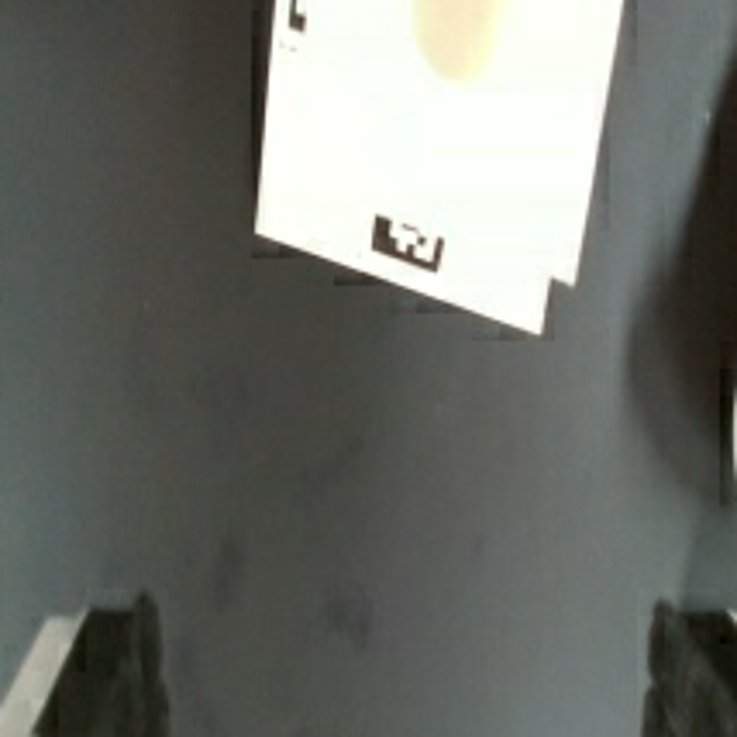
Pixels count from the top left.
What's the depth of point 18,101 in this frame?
Point 18,101 sits about 161mm away.

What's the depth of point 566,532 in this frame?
Point 566,532 sits about 180mm away.

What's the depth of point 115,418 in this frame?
Point 115,418 sits about 174mm away.

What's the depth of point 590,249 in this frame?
Point 590,249 sits about 168mm away.

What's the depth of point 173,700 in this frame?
Point 173,700 sits about 187mm away.

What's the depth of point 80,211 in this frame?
Point 80,211 sits about 166mm away.

